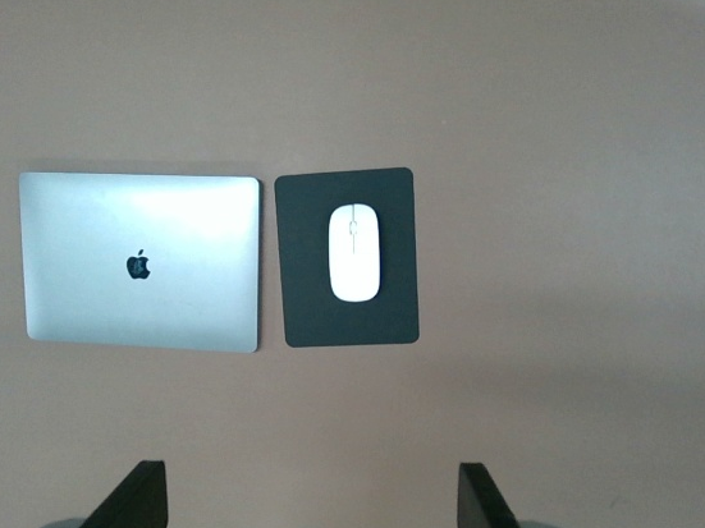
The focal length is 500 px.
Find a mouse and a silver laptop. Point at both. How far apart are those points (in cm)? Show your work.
Mouse: at (355, 221), depth: about 57.6 cm
Silver laptop: at (138, 260), depth: about 61.2 cm
Difference across the image: about 27.0 cm
Depth difference = 61.2 - 57.6 = 3.6 cm
Total distance = sqrt(difference across the image^2 + depth difference^2) = sqrt(27.0^2 + 3.6^2) = 27.2 cm
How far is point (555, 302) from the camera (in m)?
0.584
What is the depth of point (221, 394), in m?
0.633
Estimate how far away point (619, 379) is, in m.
0.589
